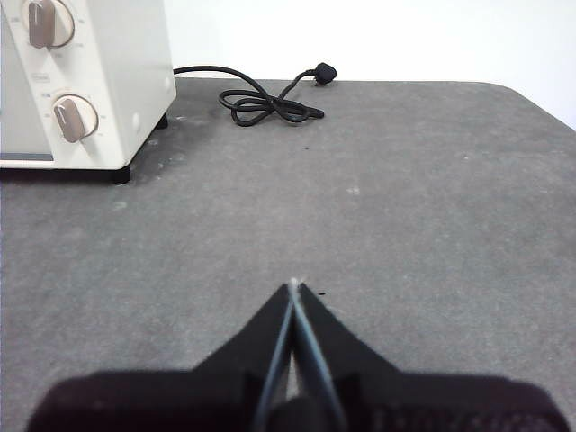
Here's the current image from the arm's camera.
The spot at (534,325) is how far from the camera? The depth is 27.5 cm.
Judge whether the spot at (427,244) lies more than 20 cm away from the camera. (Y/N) Y
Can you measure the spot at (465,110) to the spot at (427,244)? 36.6 cm
